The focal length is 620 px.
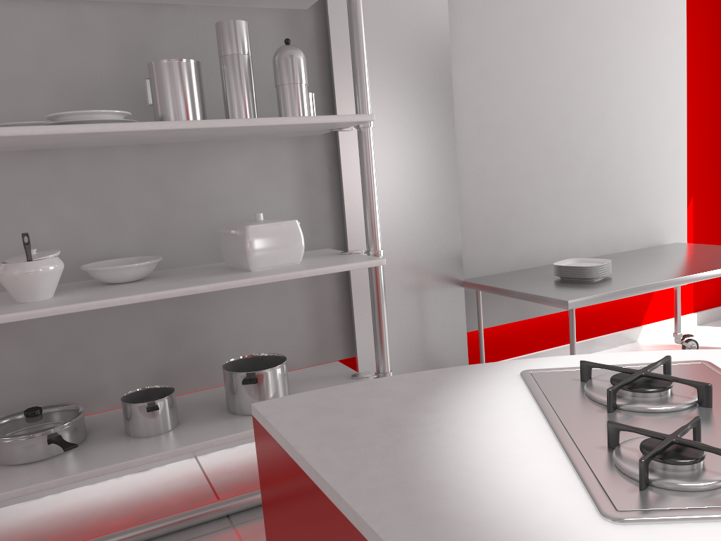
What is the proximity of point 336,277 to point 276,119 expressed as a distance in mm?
959

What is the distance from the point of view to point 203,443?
2025 mm

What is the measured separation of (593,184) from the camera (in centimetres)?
343

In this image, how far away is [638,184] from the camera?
11.8ft

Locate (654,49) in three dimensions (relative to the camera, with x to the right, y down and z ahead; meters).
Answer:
(1.66, -1.25, 3.53)

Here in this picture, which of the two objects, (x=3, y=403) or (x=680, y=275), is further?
(x=680, y=275)

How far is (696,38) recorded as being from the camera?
13.5 ft

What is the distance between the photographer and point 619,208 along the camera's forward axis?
3.54 m

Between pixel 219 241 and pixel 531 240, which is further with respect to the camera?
pixel 531 240

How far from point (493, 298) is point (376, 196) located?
1057mm

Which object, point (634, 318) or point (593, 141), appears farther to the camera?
point (634, 318)

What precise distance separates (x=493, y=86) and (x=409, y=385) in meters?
2.40

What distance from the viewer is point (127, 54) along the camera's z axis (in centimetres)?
234

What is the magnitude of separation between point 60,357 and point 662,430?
2.18 metres

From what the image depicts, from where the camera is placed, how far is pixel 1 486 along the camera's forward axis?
183cm

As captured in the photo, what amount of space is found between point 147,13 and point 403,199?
4.21 ft

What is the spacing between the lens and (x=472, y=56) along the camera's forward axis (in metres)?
3.01

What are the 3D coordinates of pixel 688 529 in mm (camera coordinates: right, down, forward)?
(300, 237, 571)

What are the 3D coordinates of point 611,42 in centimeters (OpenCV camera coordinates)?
(136, -124, 339)

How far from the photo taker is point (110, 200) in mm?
2366

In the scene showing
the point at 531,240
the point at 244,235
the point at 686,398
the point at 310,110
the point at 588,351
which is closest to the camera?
the point at 686,398

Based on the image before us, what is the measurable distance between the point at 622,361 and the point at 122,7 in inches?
84.8

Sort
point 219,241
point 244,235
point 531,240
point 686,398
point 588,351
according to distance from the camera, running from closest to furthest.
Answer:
point 686,398 → point 244,235 → point 219,241 → point 531,240 → point 588,351
